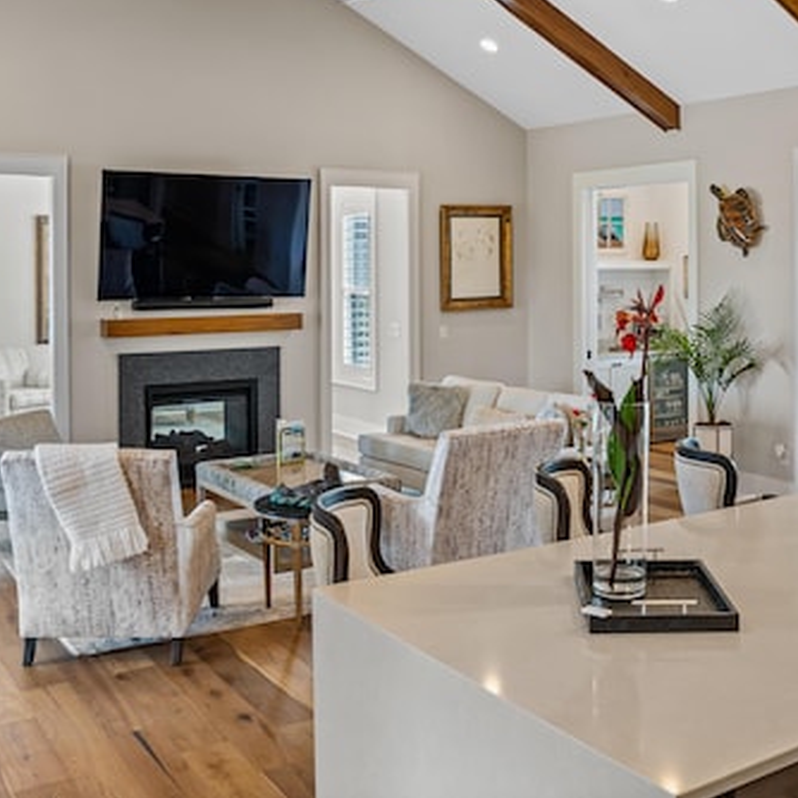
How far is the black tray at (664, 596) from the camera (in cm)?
209.0
